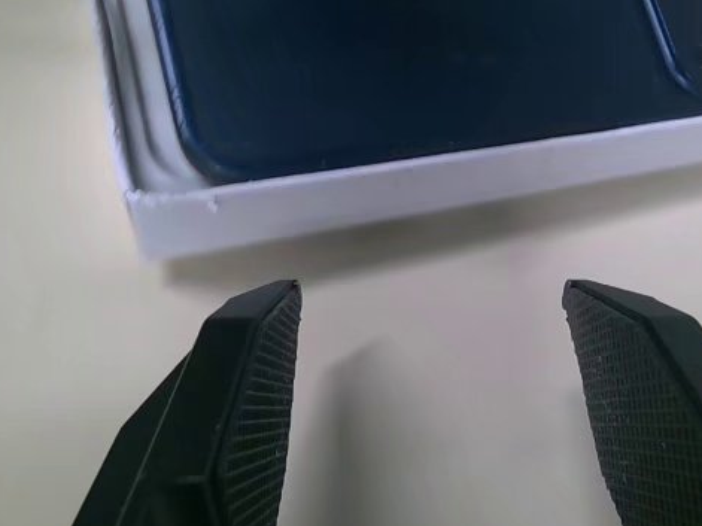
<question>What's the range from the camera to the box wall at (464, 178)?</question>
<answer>0.126 m.</answer>
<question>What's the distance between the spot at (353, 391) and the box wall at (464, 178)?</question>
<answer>0.052 m.</answer>
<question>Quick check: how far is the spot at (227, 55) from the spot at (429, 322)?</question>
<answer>0.071 m.</answer>
